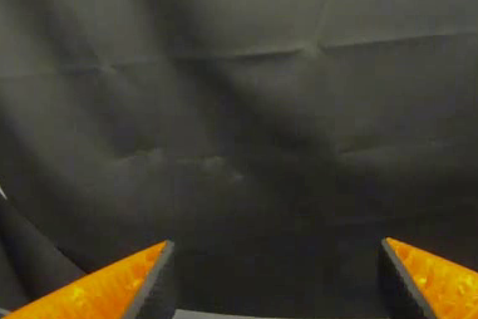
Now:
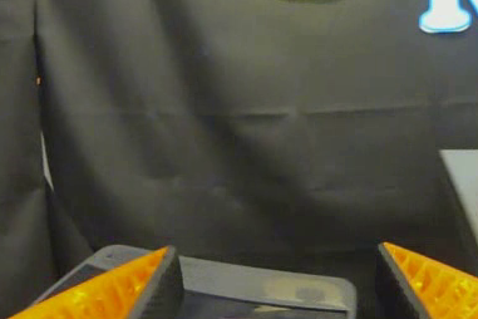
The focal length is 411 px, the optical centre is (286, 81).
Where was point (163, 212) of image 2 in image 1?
[140, 199]
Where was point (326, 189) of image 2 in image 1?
[357, 149]
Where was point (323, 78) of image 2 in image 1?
[348, 1]
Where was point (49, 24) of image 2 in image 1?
out of view
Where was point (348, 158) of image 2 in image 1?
[384, 108]
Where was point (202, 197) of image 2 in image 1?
[192, 174]
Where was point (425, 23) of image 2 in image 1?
out of view
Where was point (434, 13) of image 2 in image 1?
out of view
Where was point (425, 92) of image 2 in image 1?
out of view
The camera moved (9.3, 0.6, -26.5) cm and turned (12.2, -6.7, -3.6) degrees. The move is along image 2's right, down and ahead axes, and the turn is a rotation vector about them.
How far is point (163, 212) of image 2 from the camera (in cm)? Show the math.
Match in image 1: (140, 199)
Lens distortion: too large to triangulate
Depth ~ 87.8 cm
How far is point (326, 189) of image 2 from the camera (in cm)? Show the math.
Match in image 1: (357, 149)
Lens distortion: too large to triangulate
Depth ~ 88.2 cm
